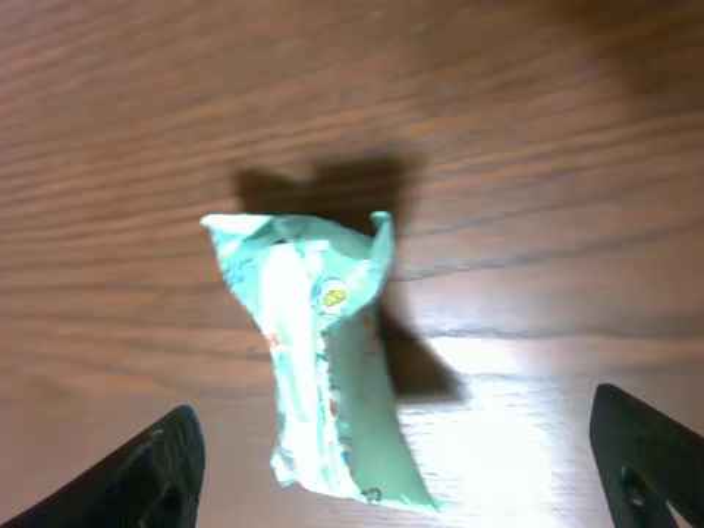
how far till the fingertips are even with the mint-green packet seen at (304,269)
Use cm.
7 centimetres
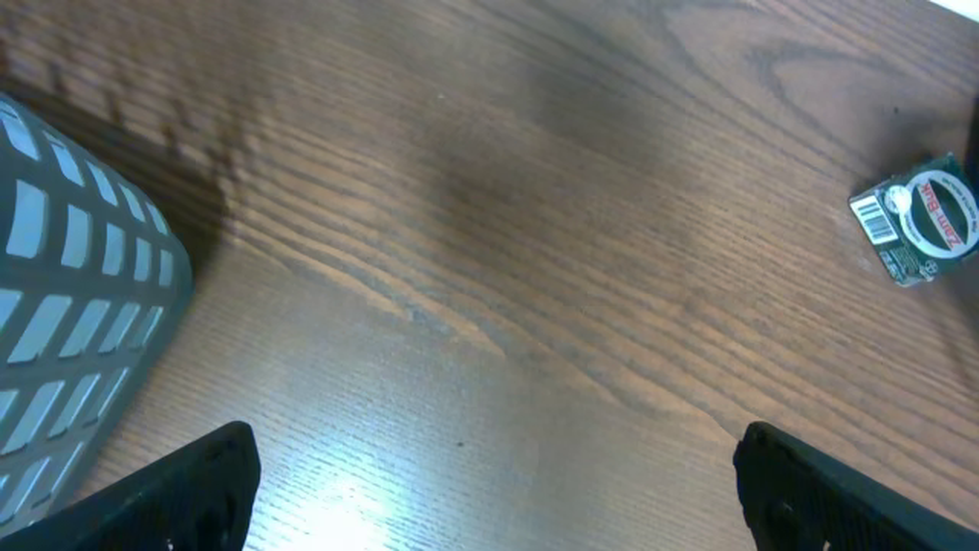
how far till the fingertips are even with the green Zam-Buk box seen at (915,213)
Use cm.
22 centimetres
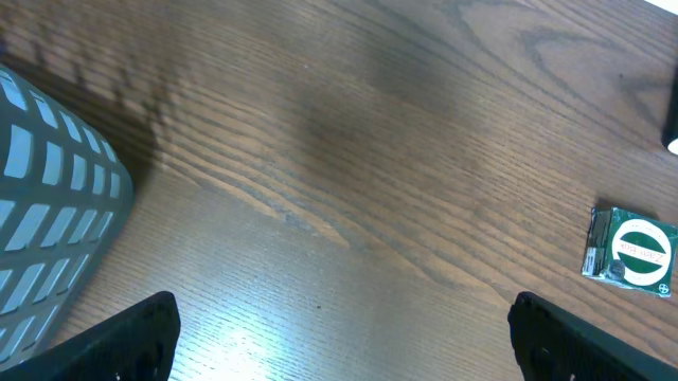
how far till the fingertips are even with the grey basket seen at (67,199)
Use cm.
9 centimetres
